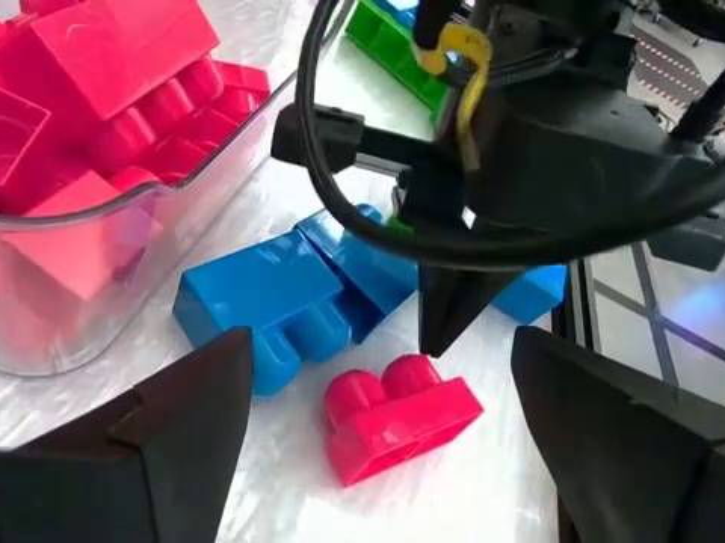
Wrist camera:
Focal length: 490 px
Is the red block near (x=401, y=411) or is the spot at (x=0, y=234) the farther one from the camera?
The red block near (x=401, y=411).
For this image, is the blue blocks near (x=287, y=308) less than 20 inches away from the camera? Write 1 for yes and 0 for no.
1
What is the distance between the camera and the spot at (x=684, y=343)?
Roughly 80 inches.
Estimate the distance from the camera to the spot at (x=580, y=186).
Roughly 6 inches.
